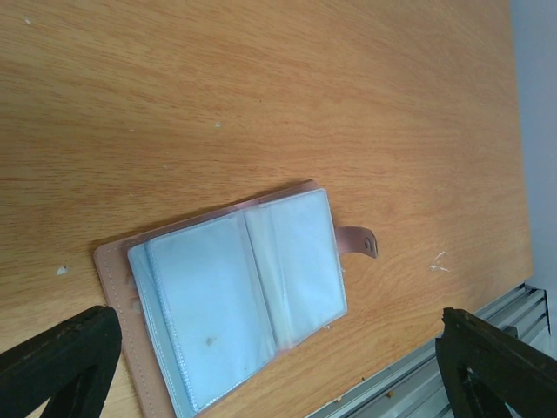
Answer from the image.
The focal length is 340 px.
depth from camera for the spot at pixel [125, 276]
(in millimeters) 164 mm
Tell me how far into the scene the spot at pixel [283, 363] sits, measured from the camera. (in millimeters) 228 mm
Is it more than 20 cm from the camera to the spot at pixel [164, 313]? no
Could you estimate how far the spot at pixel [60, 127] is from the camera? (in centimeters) 15.4 cm
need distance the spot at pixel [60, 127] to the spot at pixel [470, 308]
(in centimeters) 46.9 cm
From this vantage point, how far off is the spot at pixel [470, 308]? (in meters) 0.427 m
